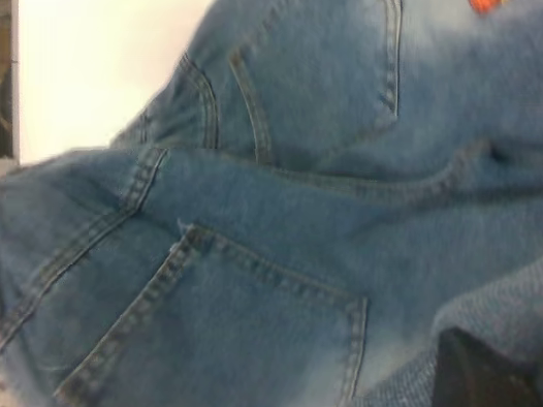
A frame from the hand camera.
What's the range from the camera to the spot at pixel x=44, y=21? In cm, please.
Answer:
Its depth is about 70.6 cm.
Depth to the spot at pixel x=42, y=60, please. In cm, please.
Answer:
The depth is 71.6 cm.
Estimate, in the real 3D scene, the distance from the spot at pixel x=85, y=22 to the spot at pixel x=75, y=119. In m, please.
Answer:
Roughly 0.101 m in a straight line.
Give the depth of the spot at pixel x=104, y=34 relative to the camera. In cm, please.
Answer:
About 60.5 cm.
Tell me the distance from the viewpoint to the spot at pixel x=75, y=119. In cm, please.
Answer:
That's 66.4 cm.
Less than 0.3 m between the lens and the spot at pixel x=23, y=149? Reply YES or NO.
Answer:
NO
